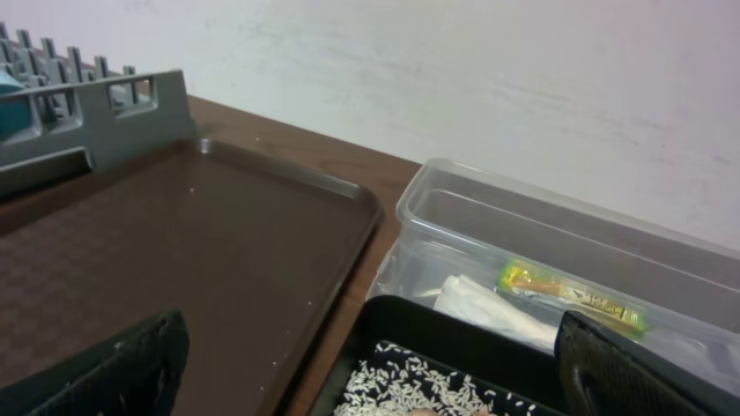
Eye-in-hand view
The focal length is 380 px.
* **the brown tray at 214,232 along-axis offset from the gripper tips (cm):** 25.5
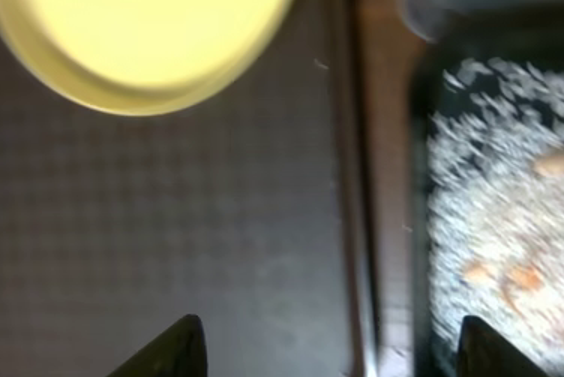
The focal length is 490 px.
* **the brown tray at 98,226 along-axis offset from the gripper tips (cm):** 18.1
